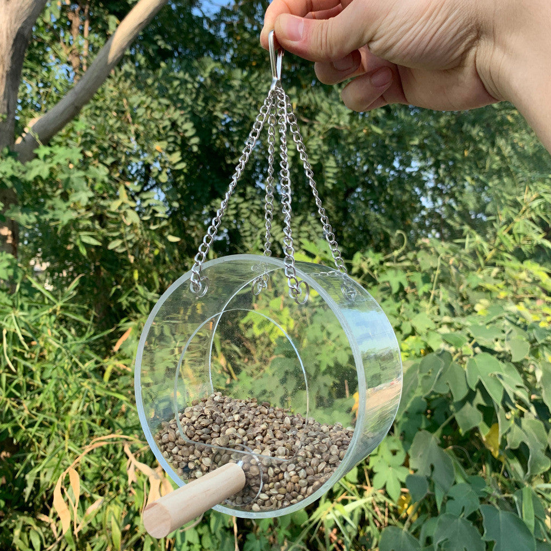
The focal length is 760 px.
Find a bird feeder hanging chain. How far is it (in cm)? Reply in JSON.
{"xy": [284, 121], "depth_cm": 45.7}
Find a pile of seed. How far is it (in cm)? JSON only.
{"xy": [259, 437], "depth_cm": 46.2}
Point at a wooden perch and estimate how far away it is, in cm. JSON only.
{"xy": [192, 499], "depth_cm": 38.7}
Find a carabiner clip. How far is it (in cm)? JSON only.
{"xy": [275, 60], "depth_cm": 45.6}
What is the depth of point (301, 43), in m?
0.463
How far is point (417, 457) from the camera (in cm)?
59.7
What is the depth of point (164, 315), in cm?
45.6
